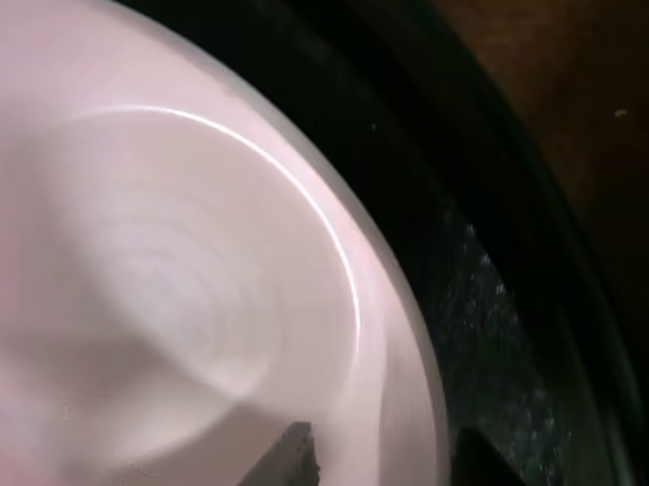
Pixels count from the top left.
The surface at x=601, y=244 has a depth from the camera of 0.11 metres.
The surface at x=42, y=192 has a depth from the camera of 0.13 metres.
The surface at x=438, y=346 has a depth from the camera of 0.12 metres.
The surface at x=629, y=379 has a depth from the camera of 0.10 metres.
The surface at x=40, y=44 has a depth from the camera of 0.12 metres.
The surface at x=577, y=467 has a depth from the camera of 0.11 metres.
